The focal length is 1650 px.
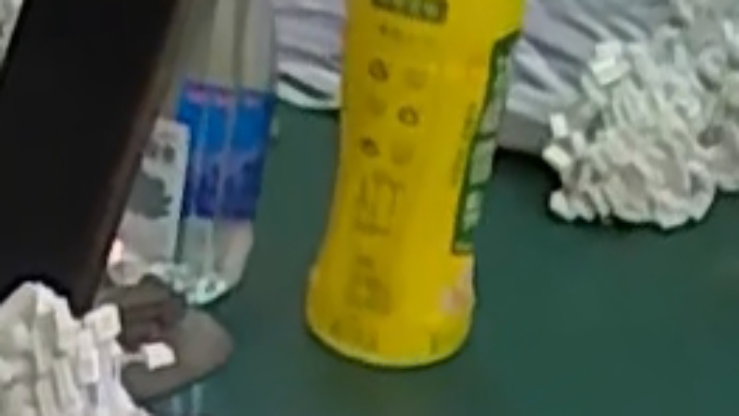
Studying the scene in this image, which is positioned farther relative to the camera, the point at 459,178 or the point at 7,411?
the point at 459,178

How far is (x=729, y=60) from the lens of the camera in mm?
808

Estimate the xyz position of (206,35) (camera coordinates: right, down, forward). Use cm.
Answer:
(-6.0, -6.4, 61.9)

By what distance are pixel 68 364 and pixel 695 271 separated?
1.243 ft

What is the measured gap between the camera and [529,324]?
70.5cm

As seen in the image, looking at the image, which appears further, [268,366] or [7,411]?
[268,366]

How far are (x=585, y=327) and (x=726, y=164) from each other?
0.491 ft

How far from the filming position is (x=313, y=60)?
3.097ft

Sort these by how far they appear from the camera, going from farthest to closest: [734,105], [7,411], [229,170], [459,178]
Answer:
[734,105]
[229,170]
[459,178]
[7,411]

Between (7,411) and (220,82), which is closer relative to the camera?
(7,411)

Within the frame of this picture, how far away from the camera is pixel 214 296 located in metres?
0.686

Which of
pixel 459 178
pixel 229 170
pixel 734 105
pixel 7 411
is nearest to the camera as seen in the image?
pixel 7 411

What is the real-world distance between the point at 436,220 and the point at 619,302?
6.36 inches

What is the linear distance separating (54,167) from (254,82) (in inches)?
3.30

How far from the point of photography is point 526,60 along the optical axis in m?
0.837

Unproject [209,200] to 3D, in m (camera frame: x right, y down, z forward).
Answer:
(-0.064, -0.003, 0.675)

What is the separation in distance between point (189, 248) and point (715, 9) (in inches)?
15.10

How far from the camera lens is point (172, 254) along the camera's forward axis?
674 millimetres

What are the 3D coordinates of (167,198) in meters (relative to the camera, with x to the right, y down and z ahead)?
(-0.078, -0.004, 0.648)

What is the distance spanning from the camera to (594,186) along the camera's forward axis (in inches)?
30.08

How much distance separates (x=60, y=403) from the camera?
18.28 inches

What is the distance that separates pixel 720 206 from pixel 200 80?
289 millimetres

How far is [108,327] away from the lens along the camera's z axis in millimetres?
498
